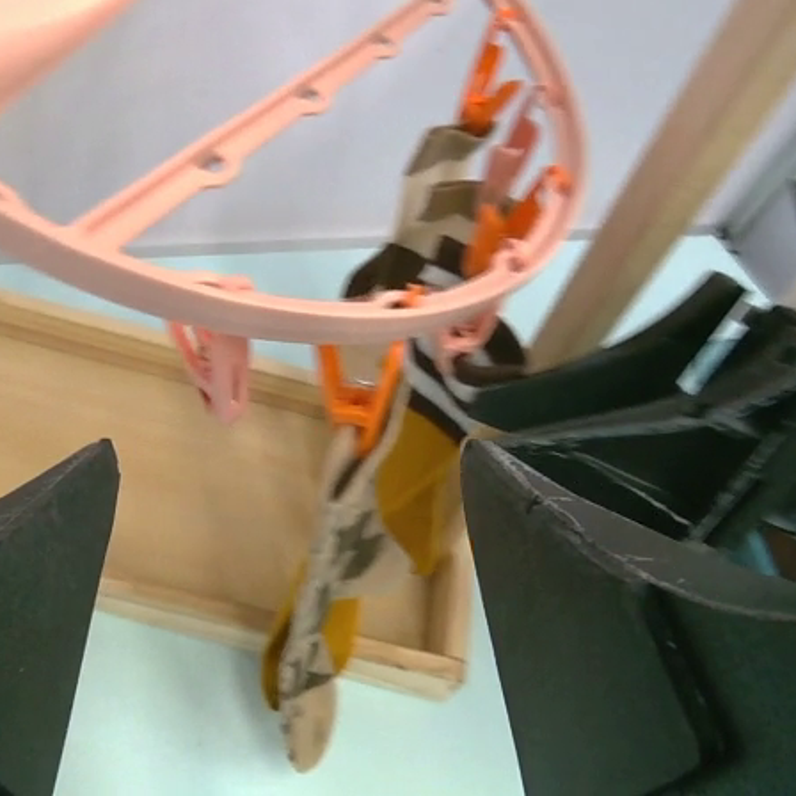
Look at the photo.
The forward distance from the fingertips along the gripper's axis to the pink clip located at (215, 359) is 0.062 metres.
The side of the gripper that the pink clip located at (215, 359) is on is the left.
